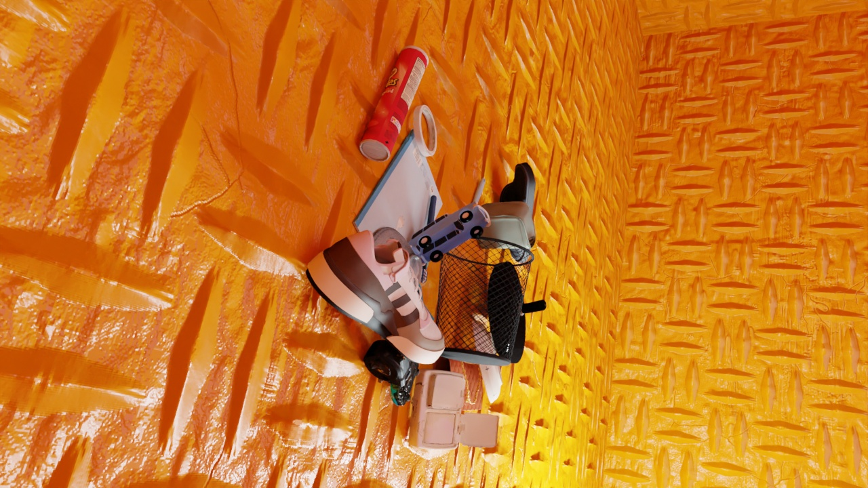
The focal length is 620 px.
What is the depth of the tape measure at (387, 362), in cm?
99.3
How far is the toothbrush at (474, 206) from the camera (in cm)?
136.8
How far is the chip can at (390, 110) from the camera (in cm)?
101.3
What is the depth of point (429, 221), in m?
1.14
